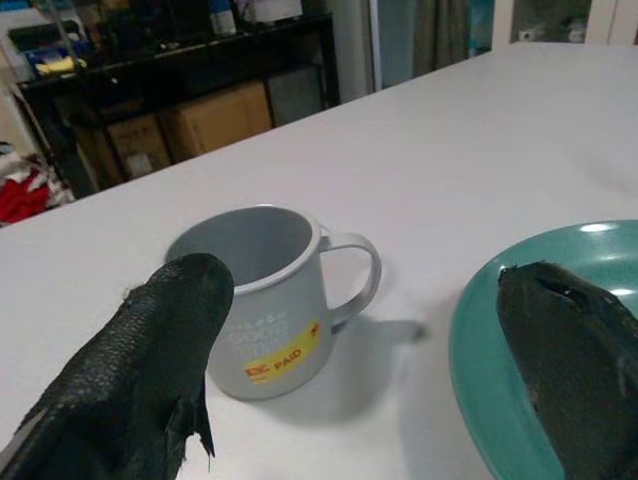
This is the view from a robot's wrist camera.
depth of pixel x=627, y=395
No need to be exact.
I'd say 0.06 m.
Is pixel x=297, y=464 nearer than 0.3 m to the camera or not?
Yep.
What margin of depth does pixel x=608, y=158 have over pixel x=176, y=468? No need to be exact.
By about 0.34 m.
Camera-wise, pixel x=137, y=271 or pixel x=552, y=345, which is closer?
Should be pixel x=552, y=345.
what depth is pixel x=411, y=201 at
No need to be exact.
Roughly 0.39 m.
